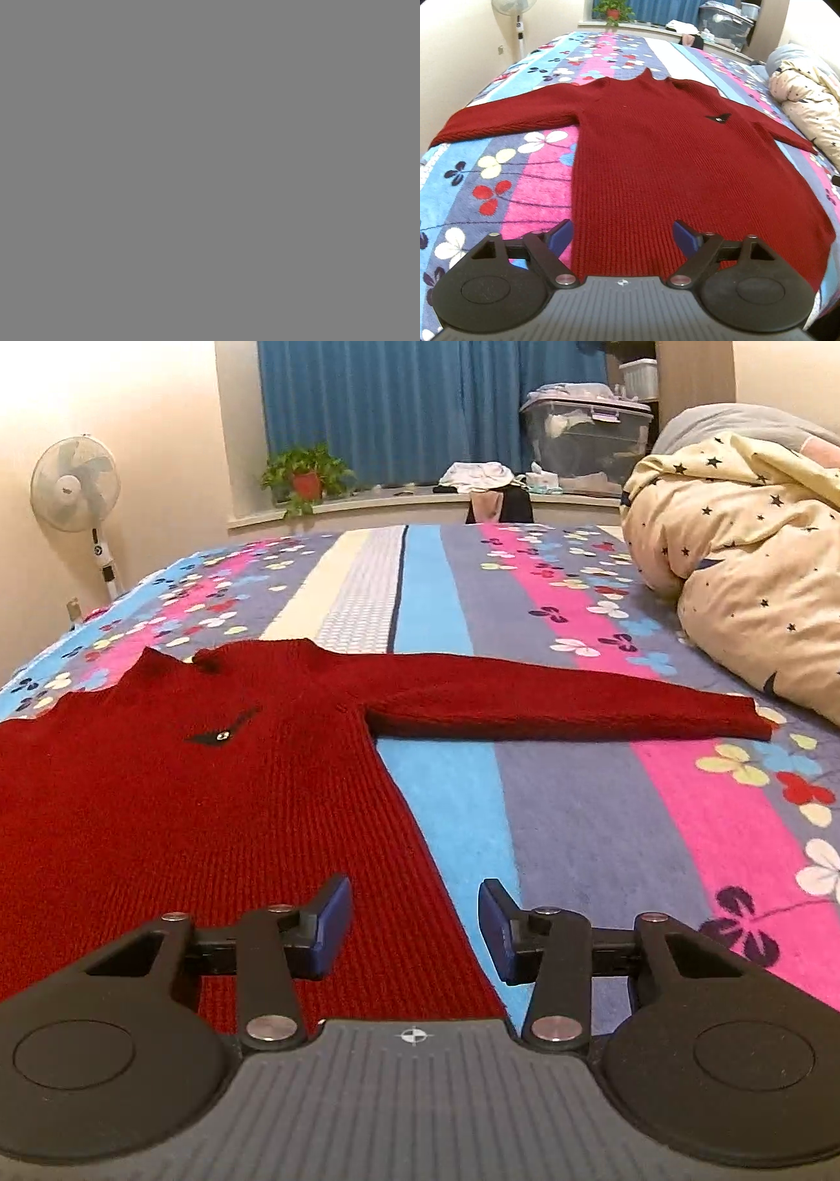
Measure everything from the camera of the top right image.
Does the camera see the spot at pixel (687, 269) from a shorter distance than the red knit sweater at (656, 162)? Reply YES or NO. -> YES
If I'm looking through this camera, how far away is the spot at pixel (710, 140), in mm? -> 353 mm
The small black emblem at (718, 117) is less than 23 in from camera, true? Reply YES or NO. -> YES
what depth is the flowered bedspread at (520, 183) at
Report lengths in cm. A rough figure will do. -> 24 cm
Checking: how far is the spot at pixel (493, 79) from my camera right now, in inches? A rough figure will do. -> 54 in
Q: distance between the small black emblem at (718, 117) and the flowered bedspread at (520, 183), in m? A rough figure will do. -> 0.45 m
